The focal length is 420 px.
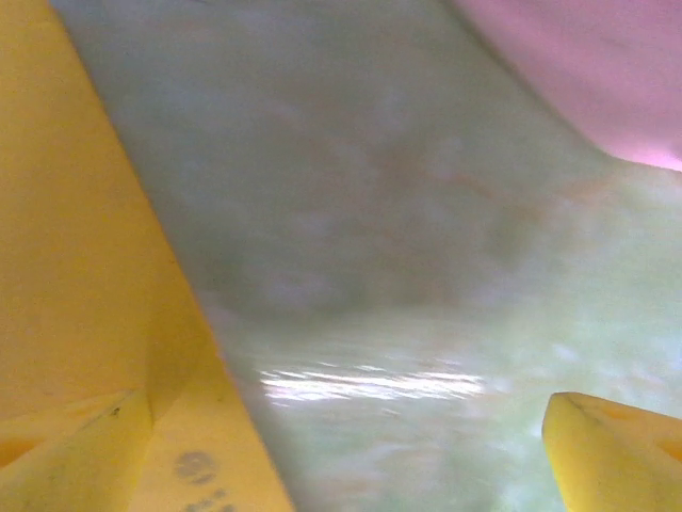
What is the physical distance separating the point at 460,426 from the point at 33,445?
0.109m

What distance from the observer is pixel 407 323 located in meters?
0.118

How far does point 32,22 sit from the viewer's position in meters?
0.086

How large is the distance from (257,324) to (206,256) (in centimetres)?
2.2

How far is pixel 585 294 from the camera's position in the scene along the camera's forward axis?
0.128 meters

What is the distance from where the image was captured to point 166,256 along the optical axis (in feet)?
0.333

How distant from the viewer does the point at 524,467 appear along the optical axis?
13.8 centimetres

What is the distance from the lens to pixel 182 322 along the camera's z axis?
10.6cm

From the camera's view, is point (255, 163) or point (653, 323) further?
point (653, 323)

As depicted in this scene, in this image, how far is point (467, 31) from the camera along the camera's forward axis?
0.104m

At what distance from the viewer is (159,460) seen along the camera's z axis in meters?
0.112

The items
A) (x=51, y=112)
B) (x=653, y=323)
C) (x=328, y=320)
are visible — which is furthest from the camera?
(x=653, y=323)

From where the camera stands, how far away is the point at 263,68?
0.317 ft

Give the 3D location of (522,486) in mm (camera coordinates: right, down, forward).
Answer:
(61, 78, 139)

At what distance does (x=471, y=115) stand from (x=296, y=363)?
0.080 metres

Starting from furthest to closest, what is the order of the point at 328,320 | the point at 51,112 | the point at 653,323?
the point at 653,323
the point at 328,320
the point at 51,112

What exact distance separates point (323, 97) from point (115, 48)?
0.046 m

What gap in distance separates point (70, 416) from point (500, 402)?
0.376 ft

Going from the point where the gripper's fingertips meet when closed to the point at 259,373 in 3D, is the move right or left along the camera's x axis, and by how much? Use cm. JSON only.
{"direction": "left", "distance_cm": 2.3}

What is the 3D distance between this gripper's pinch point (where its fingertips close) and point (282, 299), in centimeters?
2.8

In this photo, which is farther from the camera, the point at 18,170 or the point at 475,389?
the point at 475,389

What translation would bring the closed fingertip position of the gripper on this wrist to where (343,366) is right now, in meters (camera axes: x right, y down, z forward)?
(0.000, 0.001, 0.022)

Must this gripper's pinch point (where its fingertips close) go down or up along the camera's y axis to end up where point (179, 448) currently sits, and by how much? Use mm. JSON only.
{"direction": "down", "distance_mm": 22}

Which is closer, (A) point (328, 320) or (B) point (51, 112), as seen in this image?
(B) point (51, 112)

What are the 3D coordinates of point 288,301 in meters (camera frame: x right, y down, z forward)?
(-0.014, 0.012, 0.110)

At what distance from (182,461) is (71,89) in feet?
0.316

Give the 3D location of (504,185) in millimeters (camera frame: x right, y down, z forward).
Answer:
(45, -19, 115)
